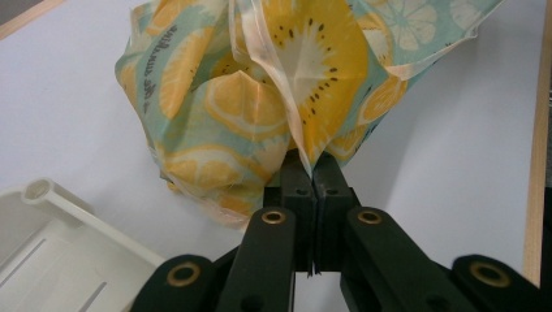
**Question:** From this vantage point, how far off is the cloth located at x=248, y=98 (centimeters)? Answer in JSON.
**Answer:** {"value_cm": 8.9}

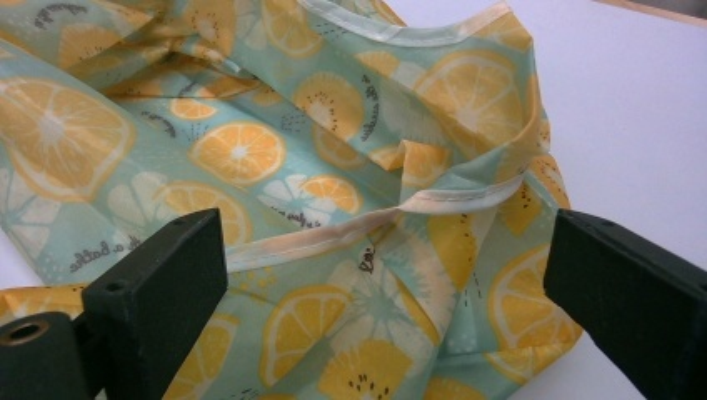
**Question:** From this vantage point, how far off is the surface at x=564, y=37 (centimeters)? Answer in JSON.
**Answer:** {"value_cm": 29.8}

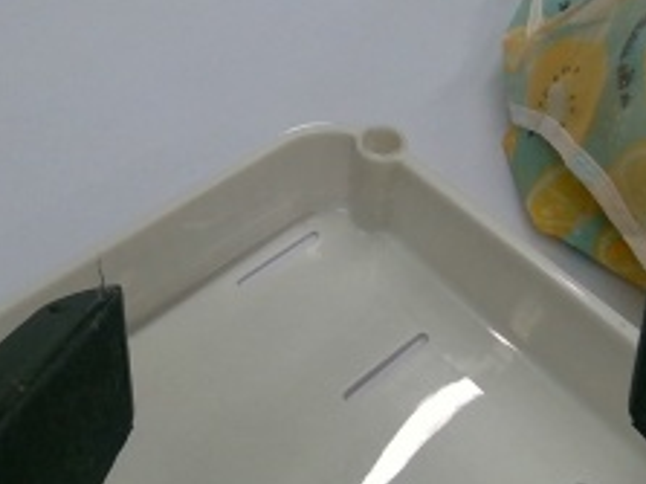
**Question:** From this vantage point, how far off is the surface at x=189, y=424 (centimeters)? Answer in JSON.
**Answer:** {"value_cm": 18.7}

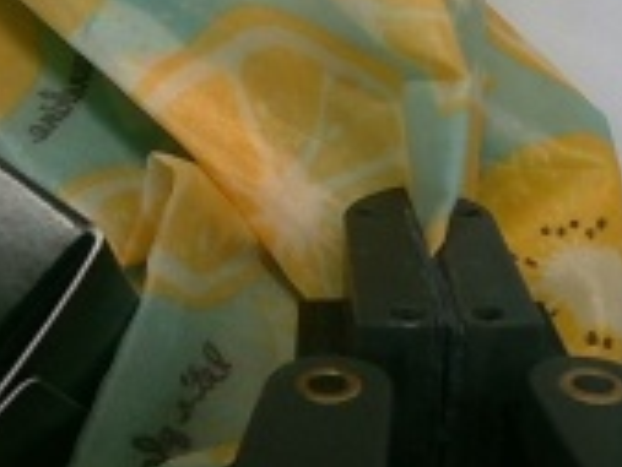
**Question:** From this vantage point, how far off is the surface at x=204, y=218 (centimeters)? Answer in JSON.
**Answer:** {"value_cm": 10.0}

